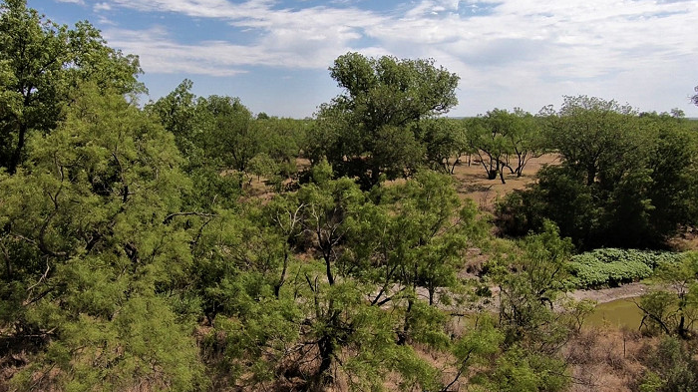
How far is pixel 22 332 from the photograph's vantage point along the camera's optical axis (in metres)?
10.9

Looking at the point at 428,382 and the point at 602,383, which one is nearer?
the point at 428,382

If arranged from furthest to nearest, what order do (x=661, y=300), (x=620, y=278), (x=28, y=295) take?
(x=620, y=278)
(x=661, y=300)
(x=28, y=295)

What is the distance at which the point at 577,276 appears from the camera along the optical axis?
25.2 m

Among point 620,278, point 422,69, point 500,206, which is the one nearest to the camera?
point 620,278

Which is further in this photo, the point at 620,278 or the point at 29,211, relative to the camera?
the point at 620,278

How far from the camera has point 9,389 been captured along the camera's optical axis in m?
10.9

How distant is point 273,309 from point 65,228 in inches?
237

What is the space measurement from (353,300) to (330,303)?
0.96m

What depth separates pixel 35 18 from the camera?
46.4 ft

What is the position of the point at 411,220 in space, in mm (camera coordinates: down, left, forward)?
(678, -1656, 11604)

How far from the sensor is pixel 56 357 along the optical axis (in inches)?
330

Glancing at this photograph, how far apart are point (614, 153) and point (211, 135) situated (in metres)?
28.6

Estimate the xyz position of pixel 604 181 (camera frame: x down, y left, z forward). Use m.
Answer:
(-1.07, -17.67, 30.94)

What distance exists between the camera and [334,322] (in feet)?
35.8

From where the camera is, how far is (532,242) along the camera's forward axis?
1618 centimetres

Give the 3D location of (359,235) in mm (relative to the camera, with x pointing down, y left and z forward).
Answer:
(1164, -259, 12260)

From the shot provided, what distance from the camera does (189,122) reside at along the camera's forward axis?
20.4 m

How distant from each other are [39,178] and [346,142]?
23.2 metres

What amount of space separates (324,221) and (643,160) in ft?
83.3

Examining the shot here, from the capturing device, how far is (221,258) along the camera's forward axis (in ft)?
41.6

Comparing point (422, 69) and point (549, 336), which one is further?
point (422, 69)

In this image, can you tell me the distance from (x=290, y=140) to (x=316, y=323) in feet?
116
